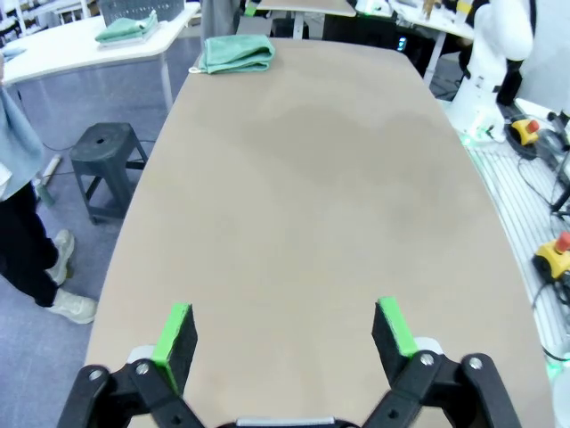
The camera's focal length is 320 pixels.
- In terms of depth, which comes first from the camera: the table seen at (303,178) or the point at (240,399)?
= point at (240,399)
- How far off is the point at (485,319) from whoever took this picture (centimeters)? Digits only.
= 36.0
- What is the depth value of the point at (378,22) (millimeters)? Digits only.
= 1519
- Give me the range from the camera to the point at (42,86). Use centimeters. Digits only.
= 237.2
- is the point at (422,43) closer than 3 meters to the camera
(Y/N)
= Y
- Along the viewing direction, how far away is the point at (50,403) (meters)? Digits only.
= 0.922
